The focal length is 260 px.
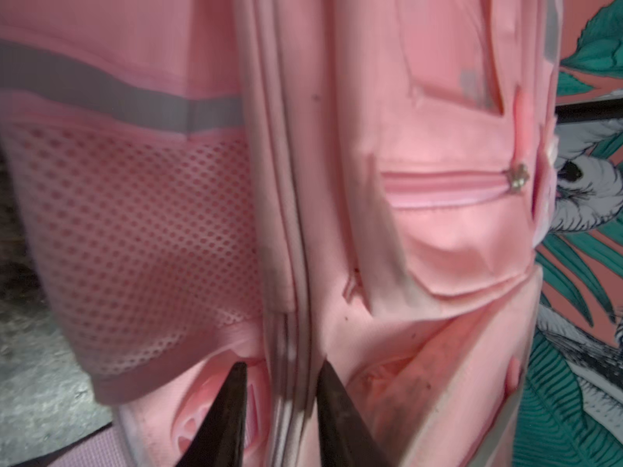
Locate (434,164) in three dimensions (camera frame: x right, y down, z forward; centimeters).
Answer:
(3.6, -1.9, 8.4)

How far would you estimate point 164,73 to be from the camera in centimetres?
6.8

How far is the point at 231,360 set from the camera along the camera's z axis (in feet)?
0.35

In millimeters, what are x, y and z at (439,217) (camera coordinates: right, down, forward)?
(40, -5, 90)

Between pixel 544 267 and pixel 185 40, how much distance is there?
783 millimetres

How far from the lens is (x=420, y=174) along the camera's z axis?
3.19 inches

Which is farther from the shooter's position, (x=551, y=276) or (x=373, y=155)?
(x=551, y=276)

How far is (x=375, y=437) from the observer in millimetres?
123

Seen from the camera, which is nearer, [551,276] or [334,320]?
[334,320]

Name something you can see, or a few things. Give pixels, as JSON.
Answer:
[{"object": "mesh pocket", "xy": [139, 250]}]

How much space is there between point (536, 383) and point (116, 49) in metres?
0.84

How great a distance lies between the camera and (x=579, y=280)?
1.966ft

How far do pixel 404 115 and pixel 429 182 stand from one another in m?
0.02

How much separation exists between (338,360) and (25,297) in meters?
0.12

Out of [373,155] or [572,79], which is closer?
[373,155]

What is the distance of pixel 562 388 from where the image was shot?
60.3cm

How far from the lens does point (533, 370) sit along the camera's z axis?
2.079 feet

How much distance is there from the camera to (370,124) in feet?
0.22
